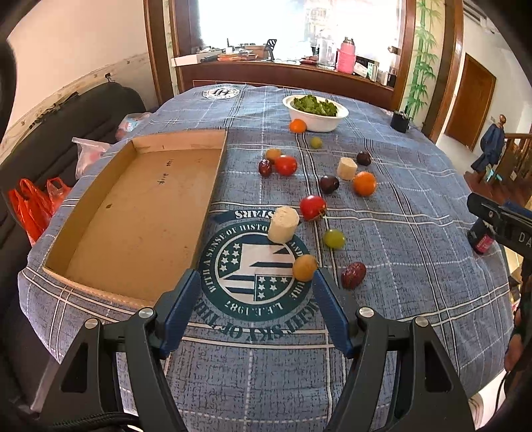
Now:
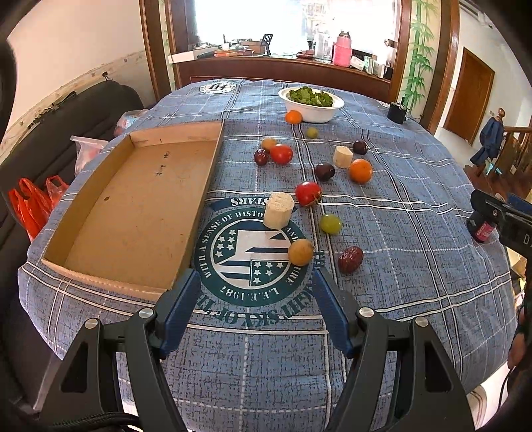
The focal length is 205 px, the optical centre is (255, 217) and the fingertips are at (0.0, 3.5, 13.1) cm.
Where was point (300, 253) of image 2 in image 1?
[304, 269]
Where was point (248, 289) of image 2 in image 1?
[252, 304]
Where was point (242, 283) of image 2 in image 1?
[246, 298]
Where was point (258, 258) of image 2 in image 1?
[262, 273]
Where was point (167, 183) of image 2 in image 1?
[170, 193]
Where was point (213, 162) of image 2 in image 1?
[218, 172]
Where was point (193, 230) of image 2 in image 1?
[198, 242]
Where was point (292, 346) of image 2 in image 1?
[295, 360]
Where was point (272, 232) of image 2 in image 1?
[276, 246]
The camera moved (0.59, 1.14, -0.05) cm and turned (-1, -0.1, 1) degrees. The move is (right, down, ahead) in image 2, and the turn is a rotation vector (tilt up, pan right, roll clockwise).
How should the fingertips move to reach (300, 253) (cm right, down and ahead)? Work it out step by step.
In image 1: (304, 269)
Lens distortion: too large to triangulate
Depth ≈ 18.7 cm
Right of the camera ≈ 4.2 cm
Down from the camera ≈ 3.4 cm
From the fingertips = (right, down, depth) - fingertips = (4.2, 3.4, 18.7) - (0.0, 3.5, 13.1) = (4.2, -0.1, 5.6) cm
Would closing now pinch that exact spot? no
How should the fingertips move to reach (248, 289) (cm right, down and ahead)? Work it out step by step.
In image 1: (252, 304)
Lens distortion: too large to triangulate
Depth ≈ 18.3 cm
Right of the camera ≈ -0.7 cm
Down from the camera ≈ 6.7 cm
From the fingertips = (right, down, depth) - fingertips = (-0.7, 6.7, 18.3) - (0.0, 3.5, 13.1) = (-0.7, 3.2, 5.2) cm
Would closing now pinch that exact spot? no
